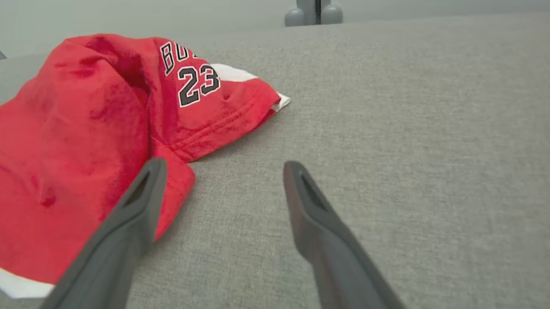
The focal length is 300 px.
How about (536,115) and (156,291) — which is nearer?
(156,291)

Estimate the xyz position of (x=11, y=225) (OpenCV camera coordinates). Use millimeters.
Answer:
(-161, 44, 158)

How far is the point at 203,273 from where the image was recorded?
0.166m

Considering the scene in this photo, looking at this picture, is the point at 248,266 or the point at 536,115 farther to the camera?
the point at 536,115

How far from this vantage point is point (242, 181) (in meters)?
0.201

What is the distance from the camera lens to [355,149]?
208 mm

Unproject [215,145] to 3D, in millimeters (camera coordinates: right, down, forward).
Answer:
(-42, -7, 205)

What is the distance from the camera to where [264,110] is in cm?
20.5

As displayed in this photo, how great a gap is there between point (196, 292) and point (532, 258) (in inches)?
6.64

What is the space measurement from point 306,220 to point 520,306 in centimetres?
12.9

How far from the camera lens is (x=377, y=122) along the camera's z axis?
8.75 inches

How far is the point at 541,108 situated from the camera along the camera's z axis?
21.7 centimetres

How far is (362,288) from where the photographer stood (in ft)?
0.219

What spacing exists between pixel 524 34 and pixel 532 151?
144mm

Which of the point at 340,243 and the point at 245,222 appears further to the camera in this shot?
the point at 245,222

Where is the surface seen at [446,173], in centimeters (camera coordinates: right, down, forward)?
(10.0, 1.1, 19.2)

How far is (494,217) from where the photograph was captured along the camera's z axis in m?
0.173

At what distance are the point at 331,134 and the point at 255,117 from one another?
0.185 feet

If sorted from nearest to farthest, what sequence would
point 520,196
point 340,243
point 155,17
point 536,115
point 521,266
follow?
1. point 340,243
2. point 521,266
3. point 520,196
4. point 536,115
5. point 155,17

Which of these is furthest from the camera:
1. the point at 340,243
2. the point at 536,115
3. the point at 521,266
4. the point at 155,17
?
the point at 155,17

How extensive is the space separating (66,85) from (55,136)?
0.106 feet

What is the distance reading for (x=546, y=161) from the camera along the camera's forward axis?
0.626ft

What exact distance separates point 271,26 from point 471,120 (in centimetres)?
50.0
